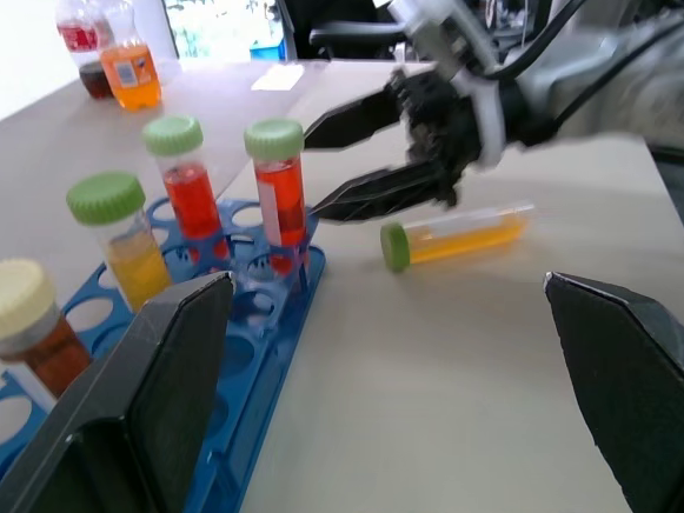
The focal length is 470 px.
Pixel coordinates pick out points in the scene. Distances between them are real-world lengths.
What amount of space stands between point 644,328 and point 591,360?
1.6 cm

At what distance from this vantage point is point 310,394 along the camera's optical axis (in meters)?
0.276

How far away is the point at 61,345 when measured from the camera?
20.5 cm

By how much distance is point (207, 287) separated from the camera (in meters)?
0.088

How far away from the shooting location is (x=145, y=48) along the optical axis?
63.4 cm

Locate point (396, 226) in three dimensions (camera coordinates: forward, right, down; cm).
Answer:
(33.5, 3.9, -2.2)

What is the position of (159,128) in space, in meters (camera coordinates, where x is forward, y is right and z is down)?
(0.288, -0.112, -0.079)

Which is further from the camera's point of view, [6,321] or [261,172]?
[261,172]

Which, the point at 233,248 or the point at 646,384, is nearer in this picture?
the point at 646,384

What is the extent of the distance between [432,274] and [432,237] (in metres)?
0.028

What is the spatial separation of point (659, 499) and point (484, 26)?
25.0 cm

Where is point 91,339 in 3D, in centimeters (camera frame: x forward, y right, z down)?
(26.3, -14.2, 4.7)

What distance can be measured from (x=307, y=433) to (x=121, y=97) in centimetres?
59.2

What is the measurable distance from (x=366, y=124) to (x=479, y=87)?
0.093m

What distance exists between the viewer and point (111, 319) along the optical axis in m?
0.274

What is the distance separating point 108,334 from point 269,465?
11.8cm

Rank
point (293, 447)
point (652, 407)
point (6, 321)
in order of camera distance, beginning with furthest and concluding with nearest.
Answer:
point (293, 447) → point (6, 321) → point (652, 407)

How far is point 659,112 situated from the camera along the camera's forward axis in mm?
264

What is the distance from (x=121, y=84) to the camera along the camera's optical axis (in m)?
0.636

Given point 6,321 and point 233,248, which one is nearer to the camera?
point 6,321

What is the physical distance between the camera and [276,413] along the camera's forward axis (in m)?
0.269

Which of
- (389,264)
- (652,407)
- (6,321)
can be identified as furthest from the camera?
(389,264)

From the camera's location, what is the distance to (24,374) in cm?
20.6
